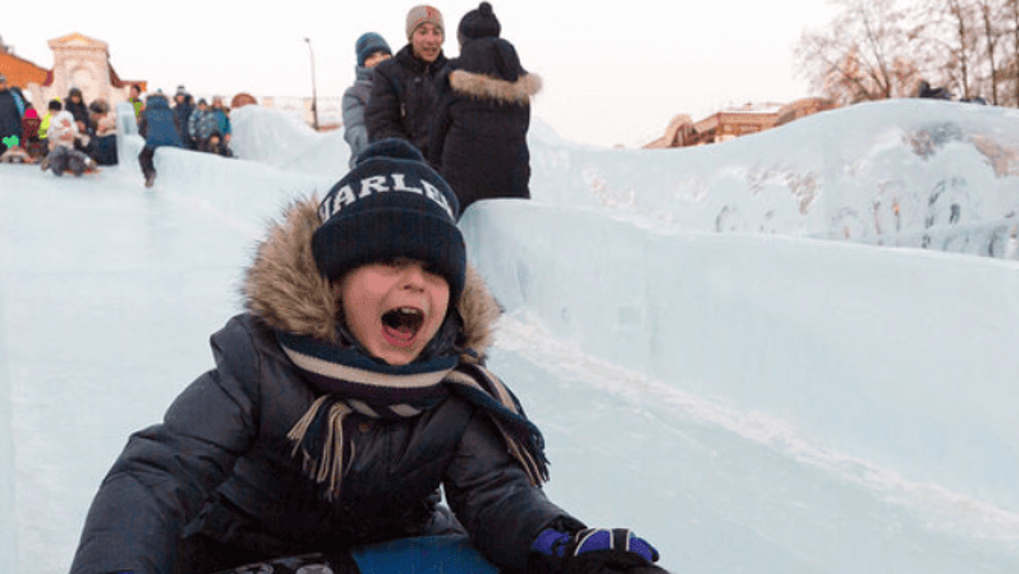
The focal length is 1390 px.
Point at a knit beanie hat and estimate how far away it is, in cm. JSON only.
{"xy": [391, 216], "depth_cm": 180.3}
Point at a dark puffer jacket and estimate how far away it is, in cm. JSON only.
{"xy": [262, 469], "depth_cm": 190.7}
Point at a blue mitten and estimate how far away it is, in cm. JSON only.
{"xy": [592, 562], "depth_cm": 167.2}
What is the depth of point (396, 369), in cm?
179.9
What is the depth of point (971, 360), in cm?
273.4
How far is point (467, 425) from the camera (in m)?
1.920
